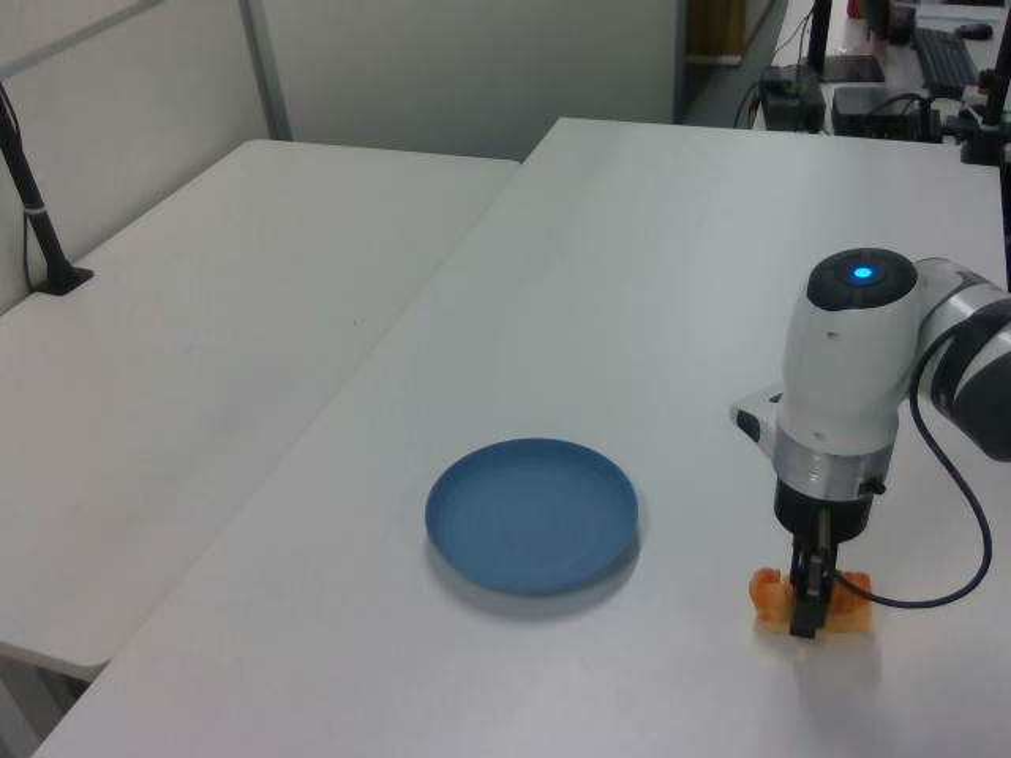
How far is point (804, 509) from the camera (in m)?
0.752
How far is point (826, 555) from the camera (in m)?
0.772
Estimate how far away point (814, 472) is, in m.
0.718
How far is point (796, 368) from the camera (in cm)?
68.5
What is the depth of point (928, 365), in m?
0.682
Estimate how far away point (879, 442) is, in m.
0.699
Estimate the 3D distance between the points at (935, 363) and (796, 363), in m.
0.095
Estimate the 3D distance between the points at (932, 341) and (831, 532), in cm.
17.3
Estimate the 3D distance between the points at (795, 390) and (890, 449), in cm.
8.9
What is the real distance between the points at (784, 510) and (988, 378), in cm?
19.7
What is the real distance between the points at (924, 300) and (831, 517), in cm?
18.3
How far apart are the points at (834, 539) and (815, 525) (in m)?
0.021
